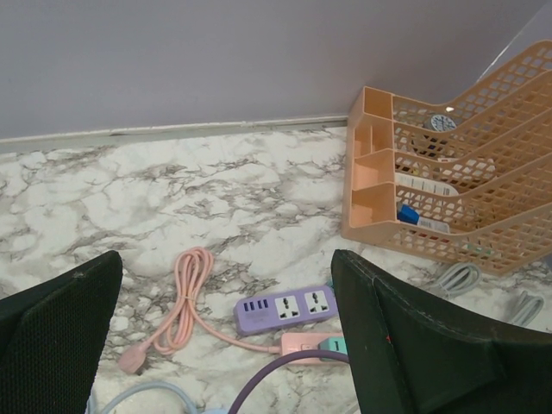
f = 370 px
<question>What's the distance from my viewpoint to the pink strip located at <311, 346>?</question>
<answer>0.556 m.</answer>
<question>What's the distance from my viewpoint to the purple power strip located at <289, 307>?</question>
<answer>0.578 m.</answer>
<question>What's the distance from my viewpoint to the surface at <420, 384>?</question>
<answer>0.082 m.</answer>
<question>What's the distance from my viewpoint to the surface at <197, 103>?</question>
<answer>0.720 m.</answer>
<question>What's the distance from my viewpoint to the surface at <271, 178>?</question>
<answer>0.737 m.</answer>
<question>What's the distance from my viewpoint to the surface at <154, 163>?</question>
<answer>0.692 m.</answer>
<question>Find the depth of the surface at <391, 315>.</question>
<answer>0.095 m.</answer>
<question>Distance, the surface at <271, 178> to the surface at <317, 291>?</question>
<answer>0.246 m.</answer>
